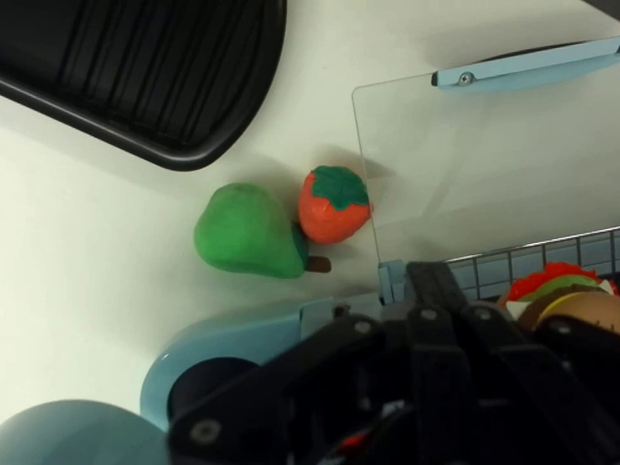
From the camera's viewpoint, the farther of the green toy fruit and the lid located at (558,141) is the lid.
Edge to edge, the green toy fruit spans 7.2 cm.
In reality, the plush strawberry located at (334,204) is 4.8 cm wide.
